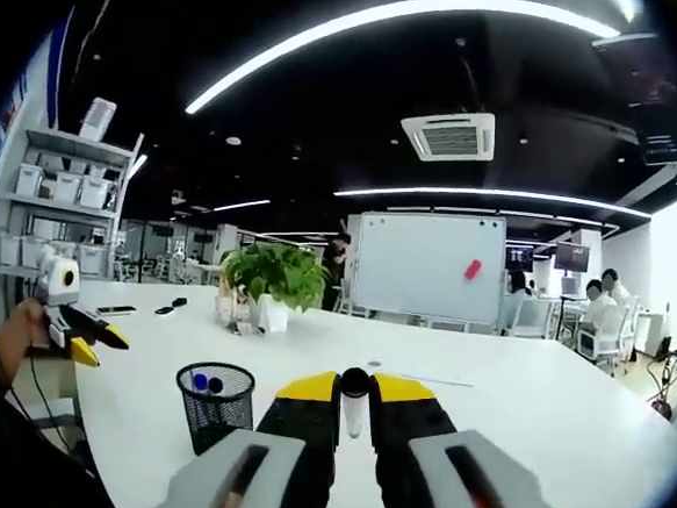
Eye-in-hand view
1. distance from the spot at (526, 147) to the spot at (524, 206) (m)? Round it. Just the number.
2.4
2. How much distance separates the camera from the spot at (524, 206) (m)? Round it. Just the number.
3.9
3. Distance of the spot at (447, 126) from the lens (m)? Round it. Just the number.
2.0
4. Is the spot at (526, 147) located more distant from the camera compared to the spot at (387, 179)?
no
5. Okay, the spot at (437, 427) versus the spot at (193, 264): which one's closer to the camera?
spot at (437, 427)
